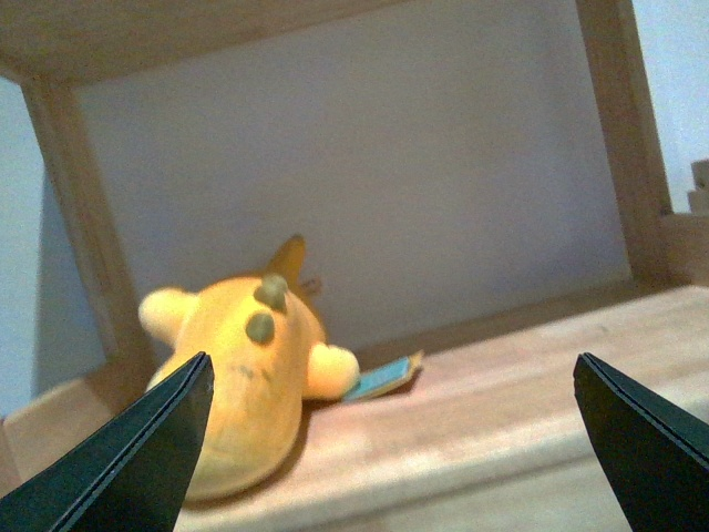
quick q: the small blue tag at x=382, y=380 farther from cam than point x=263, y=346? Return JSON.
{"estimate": true}
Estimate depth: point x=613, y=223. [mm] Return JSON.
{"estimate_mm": 562}
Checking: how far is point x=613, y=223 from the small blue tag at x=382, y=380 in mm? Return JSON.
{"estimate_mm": 384}
